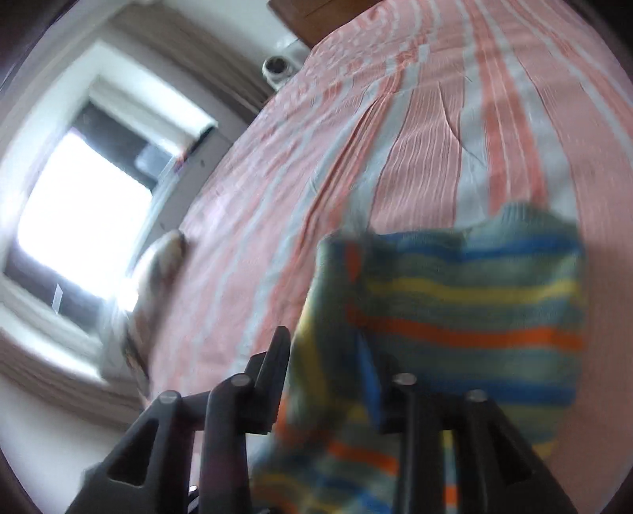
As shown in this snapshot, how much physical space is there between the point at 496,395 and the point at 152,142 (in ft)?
10.518

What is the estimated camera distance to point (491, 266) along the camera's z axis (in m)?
0.117

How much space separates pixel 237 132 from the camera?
186.4 centimetres

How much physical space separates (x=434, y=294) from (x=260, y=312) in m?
0.172

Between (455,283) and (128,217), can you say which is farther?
(128,217)

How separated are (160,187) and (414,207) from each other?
2.871 meters

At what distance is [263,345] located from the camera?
21.7 cm

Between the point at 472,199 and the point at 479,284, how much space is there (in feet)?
0.235

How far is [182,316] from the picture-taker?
0.381 meters

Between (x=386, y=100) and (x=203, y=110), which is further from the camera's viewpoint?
(x=203, y=110)

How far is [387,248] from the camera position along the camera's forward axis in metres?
0.156

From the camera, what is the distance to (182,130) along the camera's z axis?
201.7cm

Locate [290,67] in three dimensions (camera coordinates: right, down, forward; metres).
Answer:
(-0.229, -1.533, 1.351)

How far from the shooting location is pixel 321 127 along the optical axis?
0.368 m

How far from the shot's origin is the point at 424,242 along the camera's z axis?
0.145 meters

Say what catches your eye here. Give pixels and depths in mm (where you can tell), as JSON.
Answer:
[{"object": "bright window", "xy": [79, 206]}, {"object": "garment", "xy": [454, 308], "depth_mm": 120}]

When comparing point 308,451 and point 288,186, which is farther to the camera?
point 288,186

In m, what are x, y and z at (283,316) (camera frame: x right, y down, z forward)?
(-0.034, 0.042, 0.217)
